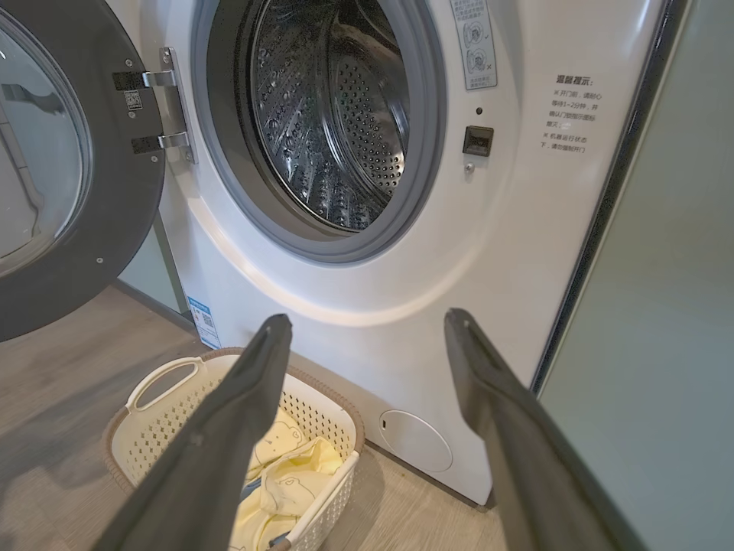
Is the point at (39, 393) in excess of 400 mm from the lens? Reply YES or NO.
YES
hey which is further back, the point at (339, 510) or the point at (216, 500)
point at (339, 510)
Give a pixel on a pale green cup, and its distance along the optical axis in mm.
Pale green cup not found
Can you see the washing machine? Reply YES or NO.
YES
